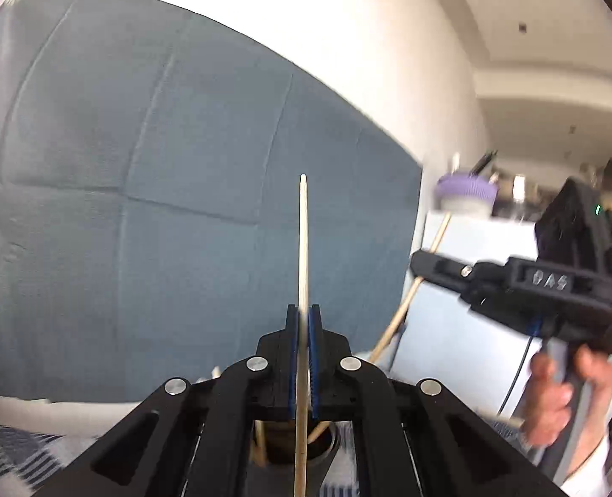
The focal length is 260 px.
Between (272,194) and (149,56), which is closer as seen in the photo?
(149,56)

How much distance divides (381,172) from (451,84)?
97.8cm

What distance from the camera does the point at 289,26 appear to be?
1.211 ft

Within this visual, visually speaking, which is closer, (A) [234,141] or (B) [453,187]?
(A) [234,141]

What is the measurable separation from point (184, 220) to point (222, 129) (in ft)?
0.465

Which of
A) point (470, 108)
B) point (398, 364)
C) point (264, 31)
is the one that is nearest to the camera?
point (264, 31)

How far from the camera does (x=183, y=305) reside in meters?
0.337

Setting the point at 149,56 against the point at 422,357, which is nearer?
the point at 149,56

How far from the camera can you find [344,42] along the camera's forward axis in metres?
0.471

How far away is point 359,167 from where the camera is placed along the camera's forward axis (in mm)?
564

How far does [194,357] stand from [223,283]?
0.131 meters

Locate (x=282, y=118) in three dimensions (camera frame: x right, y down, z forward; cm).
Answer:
(-3.9, -21.9, 40.4)

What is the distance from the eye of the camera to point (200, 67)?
0.289 meters

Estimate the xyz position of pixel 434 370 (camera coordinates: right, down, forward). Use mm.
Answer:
(449, 424, 764)

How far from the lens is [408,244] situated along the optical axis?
800 millimetres

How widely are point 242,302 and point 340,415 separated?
362mm

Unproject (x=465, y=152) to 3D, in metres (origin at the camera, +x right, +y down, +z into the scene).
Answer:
(0.912, -0.544, 1.222)

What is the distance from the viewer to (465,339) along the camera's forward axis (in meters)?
0.711

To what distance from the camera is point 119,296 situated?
0.888ft

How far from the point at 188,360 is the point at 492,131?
2.836m

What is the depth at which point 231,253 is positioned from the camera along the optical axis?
1.248 ft

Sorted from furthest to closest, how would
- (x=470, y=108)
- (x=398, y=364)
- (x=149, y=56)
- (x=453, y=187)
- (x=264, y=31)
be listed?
1. (x=470, y=108)
2. (x=398, y=364)
3. (x=453, y=187)
4. (x=264, y=31)
5. (x=149, y=56)

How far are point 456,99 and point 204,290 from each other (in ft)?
4.959
